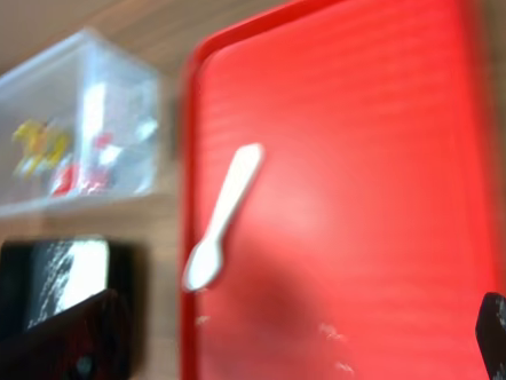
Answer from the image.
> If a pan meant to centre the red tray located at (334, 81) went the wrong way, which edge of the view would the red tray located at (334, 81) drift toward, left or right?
Right
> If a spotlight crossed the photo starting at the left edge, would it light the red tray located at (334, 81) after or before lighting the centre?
After
